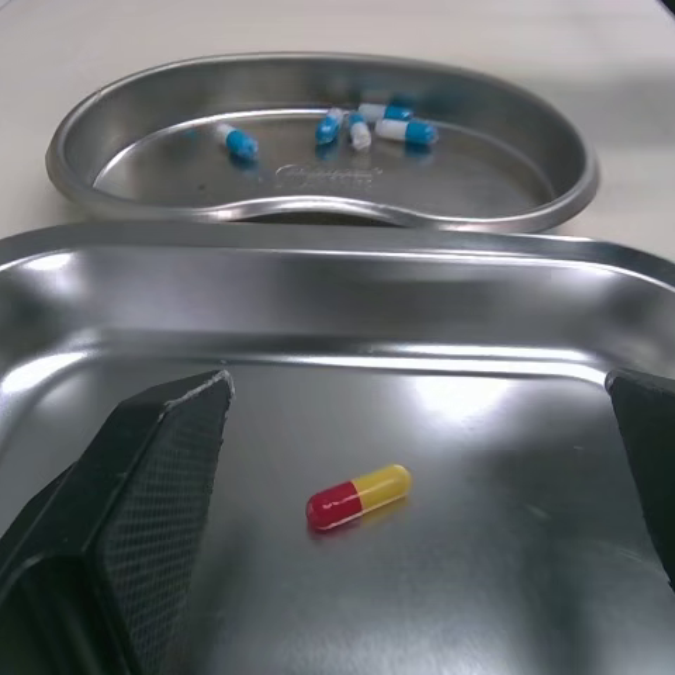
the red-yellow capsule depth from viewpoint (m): 0.119
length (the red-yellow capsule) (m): 0.024
